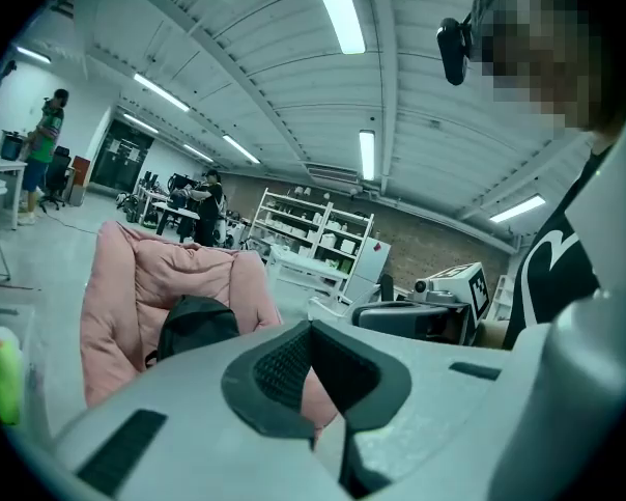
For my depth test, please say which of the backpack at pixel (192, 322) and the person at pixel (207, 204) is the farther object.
the person
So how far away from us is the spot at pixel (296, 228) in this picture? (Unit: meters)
approximately 3.91 meters
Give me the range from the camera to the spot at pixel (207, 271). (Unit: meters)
approximately 0.53 meters
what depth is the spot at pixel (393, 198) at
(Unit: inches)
approximately 135 inches
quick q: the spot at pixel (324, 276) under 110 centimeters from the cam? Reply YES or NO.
NO
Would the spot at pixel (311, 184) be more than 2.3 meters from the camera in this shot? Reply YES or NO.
YES
